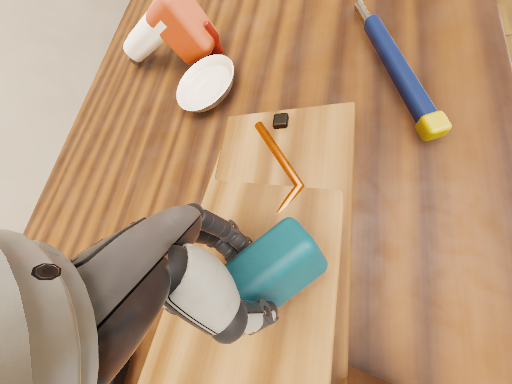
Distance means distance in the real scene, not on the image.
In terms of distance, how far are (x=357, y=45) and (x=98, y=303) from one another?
0.338 meters

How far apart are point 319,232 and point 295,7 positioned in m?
0.367

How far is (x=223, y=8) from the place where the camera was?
1.222ft

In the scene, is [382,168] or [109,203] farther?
[109,203]

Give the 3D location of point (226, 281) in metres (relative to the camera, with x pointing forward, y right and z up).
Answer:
(0.077, -0.013, -0.038)

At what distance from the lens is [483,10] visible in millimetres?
193

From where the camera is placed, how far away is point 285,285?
4.73 inches

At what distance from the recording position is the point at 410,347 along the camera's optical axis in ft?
0.466

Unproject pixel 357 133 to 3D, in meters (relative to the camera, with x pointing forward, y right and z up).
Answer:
(0.204, 0.115, 0.066)

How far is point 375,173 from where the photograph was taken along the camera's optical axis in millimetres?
186

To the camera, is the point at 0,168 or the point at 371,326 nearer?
the point at 371,326

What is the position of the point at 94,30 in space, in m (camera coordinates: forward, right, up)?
(1.144, -1.026, 1.026)

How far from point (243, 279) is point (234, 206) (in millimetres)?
98

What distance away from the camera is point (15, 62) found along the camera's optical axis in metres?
0.871

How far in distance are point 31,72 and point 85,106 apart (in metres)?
0.914

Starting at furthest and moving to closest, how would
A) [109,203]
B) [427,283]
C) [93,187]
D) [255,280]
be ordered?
[93,187], [109,203], [427,283], [255,280]

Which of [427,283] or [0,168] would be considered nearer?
[427,283]

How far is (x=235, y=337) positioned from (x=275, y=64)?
330 mm

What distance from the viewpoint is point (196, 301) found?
0.222 ft

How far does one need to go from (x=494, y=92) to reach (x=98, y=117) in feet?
2.163

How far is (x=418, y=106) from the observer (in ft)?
0.575

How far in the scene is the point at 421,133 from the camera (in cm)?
17.5

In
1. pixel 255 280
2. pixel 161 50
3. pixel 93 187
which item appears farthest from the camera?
pixel 161 50
